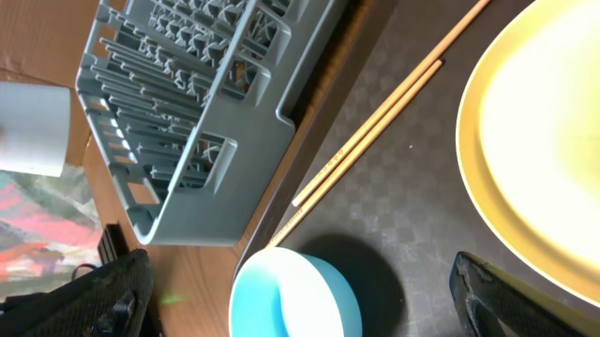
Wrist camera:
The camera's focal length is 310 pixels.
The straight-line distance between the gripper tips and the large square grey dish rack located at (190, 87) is 40.1 centimetres.
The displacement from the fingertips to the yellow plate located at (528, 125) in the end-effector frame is 14.0 centimetres to the right, 1.8 centimetres up and 10.6 centimetres forward.
